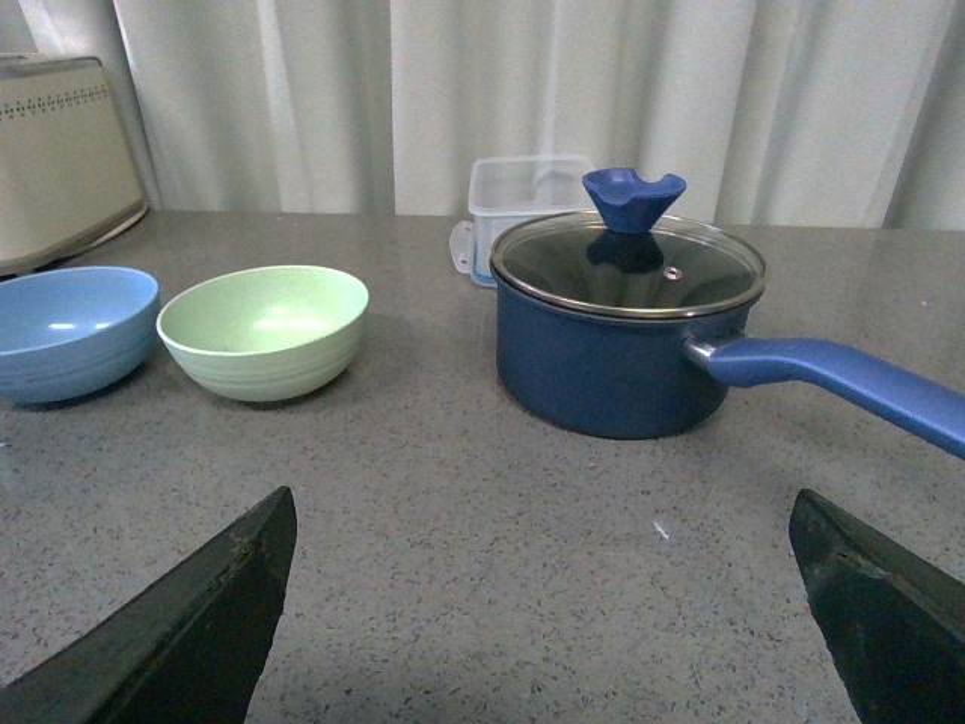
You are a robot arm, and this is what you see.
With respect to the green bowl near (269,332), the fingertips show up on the right side of the frame.
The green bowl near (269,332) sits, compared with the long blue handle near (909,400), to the left in the photo.
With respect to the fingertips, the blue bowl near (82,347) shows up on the left side of the frame.
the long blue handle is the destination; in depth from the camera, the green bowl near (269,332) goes closer
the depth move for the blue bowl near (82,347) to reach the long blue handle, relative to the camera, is closer
